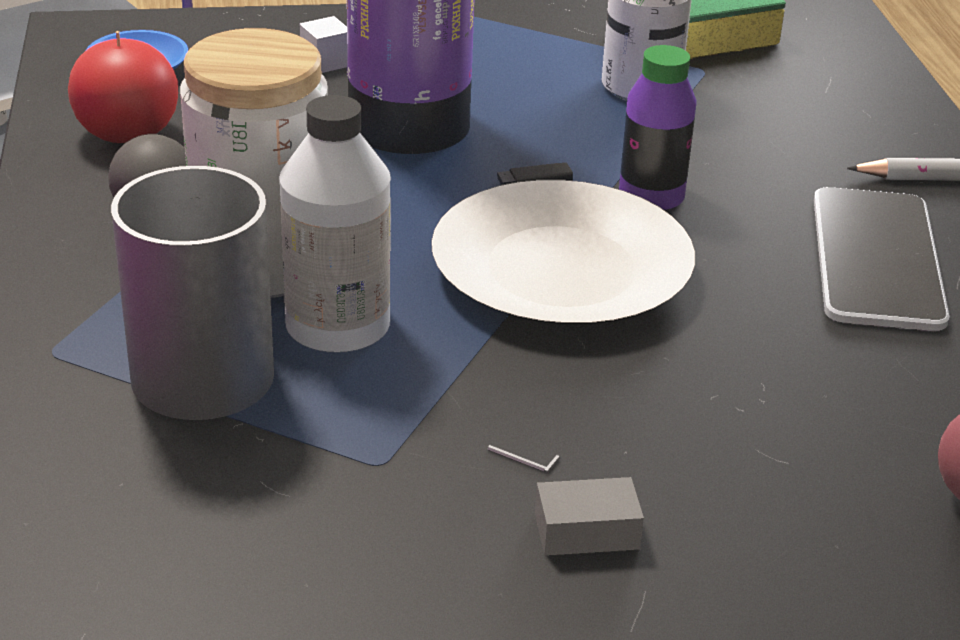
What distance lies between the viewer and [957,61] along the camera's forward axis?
9.744ft

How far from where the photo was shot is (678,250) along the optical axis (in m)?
1.03

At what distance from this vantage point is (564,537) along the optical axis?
0.81 m

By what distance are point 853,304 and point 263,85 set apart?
38.0cm

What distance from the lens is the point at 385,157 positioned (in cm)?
114.3

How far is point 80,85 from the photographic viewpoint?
1110mm

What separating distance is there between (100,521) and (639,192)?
17.39 inches

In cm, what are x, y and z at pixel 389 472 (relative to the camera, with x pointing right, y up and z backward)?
(-4.8, -8.1, -86.8)

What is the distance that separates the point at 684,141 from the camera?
107.5cm

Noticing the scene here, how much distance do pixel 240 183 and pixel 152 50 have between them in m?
0.28

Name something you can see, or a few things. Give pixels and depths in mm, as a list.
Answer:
- hex key (525, 461): 876 mm
- phone (878, 260): 1041 mm

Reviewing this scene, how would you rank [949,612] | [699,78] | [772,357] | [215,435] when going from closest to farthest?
[949,612] < [215,435] < [772,357] < [699,78]

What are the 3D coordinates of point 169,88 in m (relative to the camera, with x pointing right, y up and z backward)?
(-0.214, 0.160, -1.125)

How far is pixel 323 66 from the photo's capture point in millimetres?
1246

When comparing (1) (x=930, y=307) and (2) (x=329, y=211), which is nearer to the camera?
(2) (x=329, y=211)

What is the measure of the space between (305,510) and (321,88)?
10.11 inches

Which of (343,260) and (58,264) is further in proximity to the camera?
(58,264)

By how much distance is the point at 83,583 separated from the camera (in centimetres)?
79.3
